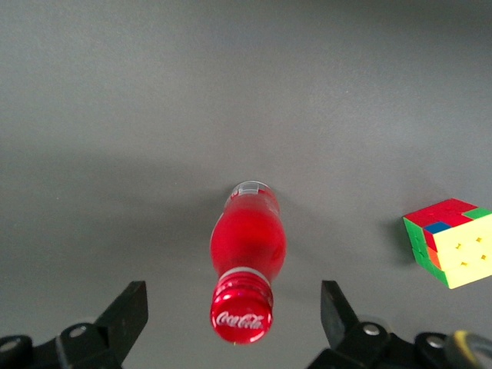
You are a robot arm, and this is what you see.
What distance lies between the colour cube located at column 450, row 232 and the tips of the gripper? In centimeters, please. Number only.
21.4
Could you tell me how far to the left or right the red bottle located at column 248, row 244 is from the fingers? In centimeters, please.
0.9 right
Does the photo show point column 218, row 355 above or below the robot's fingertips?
below
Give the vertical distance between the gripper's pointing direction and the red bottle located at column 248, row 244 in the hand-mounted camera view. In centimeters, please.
1.7 up
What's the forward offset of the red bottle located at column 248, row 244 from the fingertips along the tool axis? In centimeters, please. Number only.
1.8
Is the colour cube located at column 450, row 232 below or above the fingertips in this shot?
above
